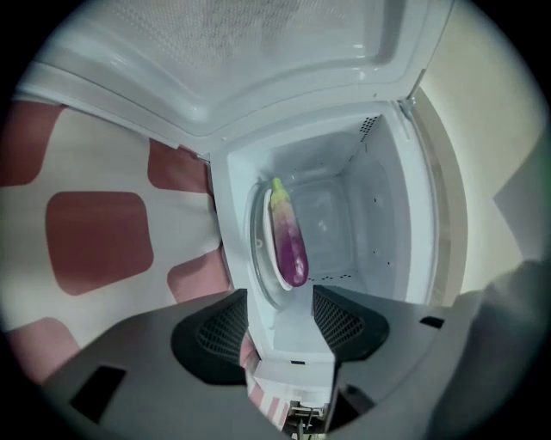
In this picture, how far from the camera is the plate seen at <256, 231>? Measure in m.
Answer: From where the picture was taken, the plate seen at <256, 231> is about 0.17m away.
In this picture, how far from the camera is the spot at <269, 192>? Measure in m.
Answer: From where the picture was taken, the spot at <269, 192> is about 0.18m away.
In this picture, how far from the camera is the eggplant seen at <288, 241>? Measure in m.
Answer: From where the picture was taken, the eggplant seen at <288, 241> is about 0.18m away.
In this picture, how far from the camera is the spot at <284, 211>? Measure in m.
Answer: From where the picture was taken, the spot at <284, 211> is about 0.18m away.
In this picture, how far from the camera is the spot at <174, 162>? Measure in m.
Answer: From where the picture was taken, the spot at <174, 162> is about 0.11m away.
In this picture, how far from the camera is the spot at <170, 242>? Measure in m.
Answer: From where the picture was taken, the spot at <170, 242> is about 0.10m away.
